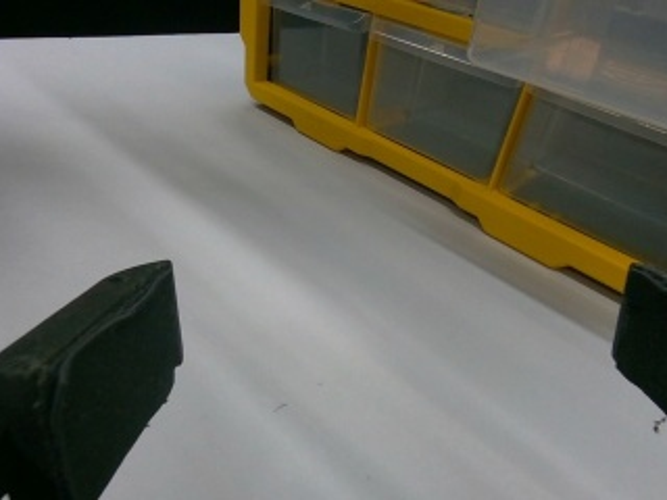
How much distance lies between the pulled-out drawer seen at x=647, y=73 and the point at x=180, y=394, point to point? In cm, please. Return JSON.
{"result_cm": 21.8}
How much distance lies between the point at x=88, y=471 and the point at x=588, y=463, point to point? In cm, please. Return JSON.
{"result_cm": 17.8}
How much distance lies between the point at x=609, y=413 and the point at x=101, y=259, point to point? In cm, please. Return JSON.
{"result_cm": 24.9}
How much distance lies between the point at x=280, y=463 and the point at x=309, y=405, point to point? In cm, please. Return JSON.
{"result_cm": 2.6}
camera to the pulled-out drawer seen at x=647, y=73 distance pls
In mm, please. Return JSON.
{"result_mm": 168}
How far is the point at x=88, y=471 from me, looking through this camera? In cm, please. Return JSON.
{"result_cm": 6.3}
